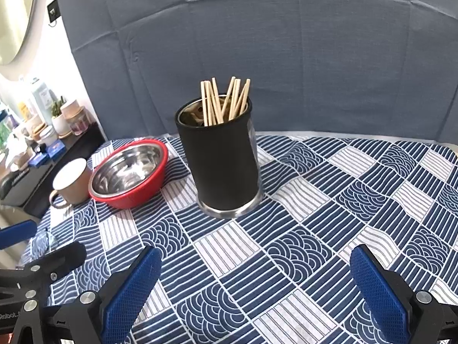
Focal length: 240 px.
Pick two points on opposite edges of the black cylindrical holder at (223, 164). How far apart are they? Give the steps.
Physical size ≈ 9.8 cm
Edge pixels: (187, 161), (256, 153)
Size in the image = sqrt((256 - 187)^2 + (161 - 153)^2) = 69 px
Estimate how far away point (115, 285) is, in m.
0.078
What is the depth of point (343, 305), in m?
0.247
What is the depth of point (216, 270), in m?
0.305
